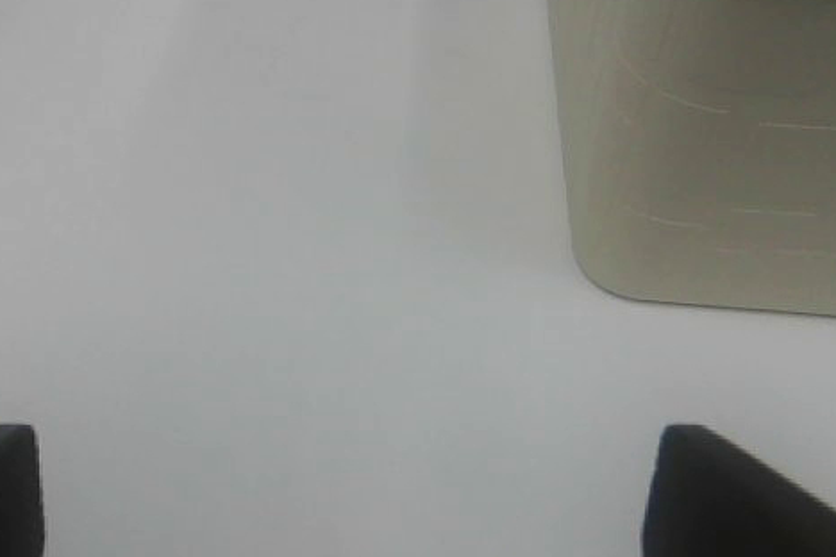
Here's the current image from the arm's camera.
By how much, and which way, is the beige bin at (738, 125) off to the side of the gripper? Round it. Say it as you would aloud.
Sixteen centimetres right
Tool tip moves 40 centimetres along its heading. Still short of the beige bin at (738, 125) afterwards?
No
